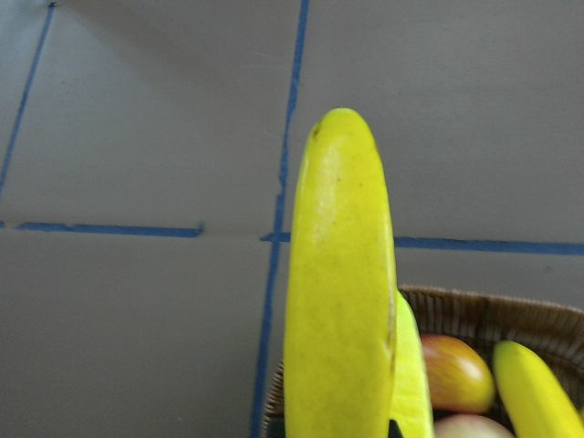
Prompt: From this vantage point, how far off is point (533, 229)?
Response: ~14.5 inches

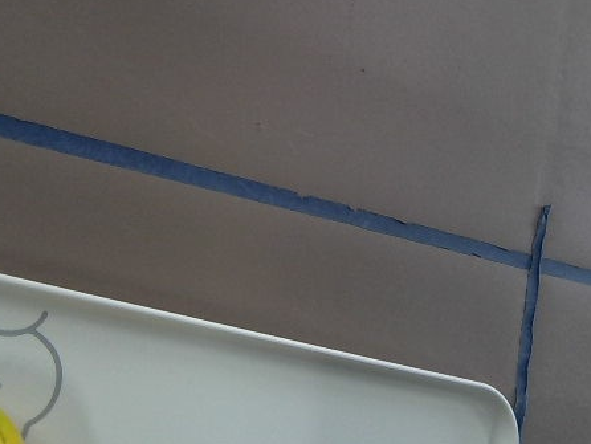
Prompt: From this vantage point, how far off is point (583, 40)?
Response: ~16.3 inches

